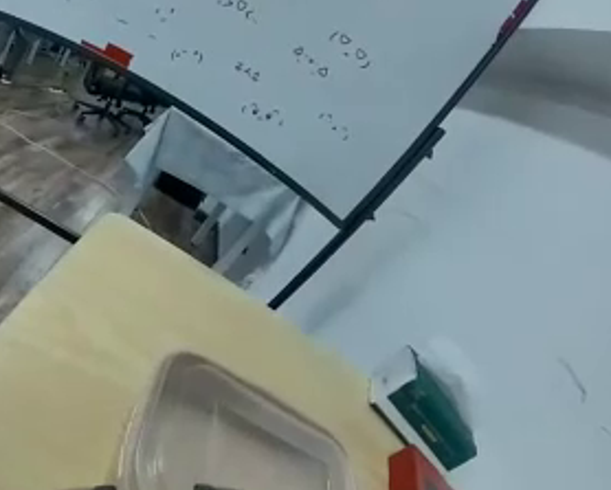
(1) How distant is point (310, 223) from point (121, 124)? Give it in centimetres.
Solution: Around 289.2cm.
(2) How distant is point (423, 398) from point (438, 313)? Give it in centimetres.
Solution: Around 32.5cm.
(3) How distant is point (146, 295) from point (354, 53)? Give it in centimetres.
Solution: Around 66.8cm.
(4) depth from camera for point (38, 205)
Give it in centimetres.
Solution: Looks like 128.1cm.
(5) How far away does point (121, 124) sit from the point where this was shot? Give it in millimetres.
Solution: 3177mm, roughly.
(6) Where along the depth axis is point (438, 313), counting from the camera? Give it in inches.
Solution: About 27.8in from the camera.
